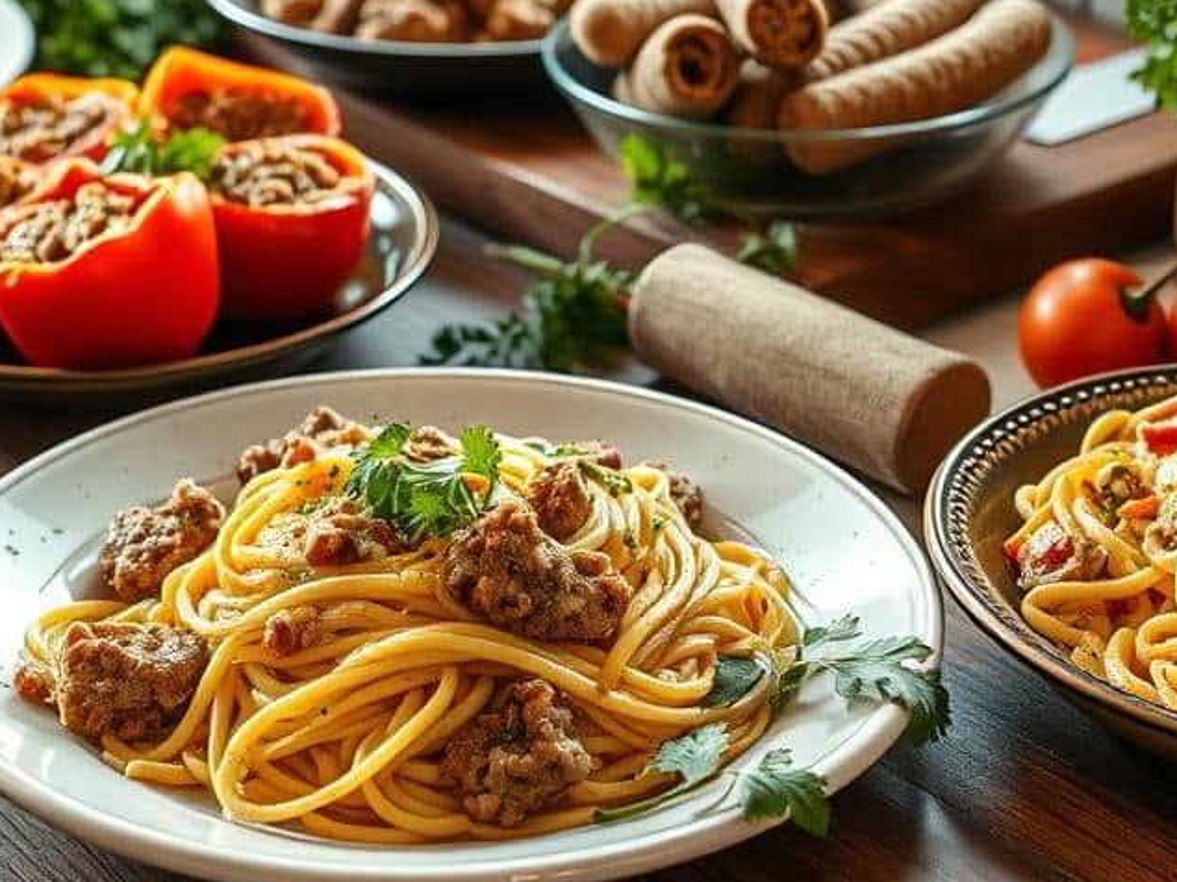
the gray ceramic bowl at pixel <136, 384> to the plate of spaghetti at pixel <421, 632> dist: 21.4 centimetres
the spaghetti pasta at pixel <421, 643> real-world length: 21.6 centimetres
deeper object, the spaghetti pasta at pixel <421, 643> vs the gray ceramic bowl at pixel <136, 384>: the gray ceramic bowl
